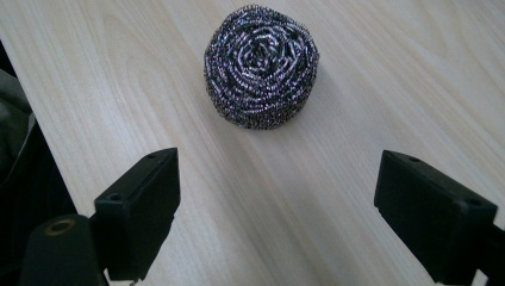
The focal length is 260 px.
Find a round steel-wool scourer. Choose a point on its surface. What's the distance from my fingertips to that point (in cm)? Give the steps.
Where the fingertips would meet: at (272, 157), depth ~ 11.2 cm
Round steel-wool scourer: at (262, 55), depth ~ 12.1 cm
Forward = object depth - fingertip depth = 12.1 - 11.2 = 0.9 cm
Right of the fingertips ~ -0.4 cm
Down from the fingertips ~ -4.7 cm
Straight-line distance = sqrt(forward**2 + right**2 + down**2) = sqrt(0.9**2 + (-0.4)**2 + (-4.7)**2) = 4.8 cm
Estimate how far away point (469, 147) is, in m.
0.148
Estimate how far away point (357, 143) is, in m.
0.151
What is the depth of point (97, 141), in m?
0.157
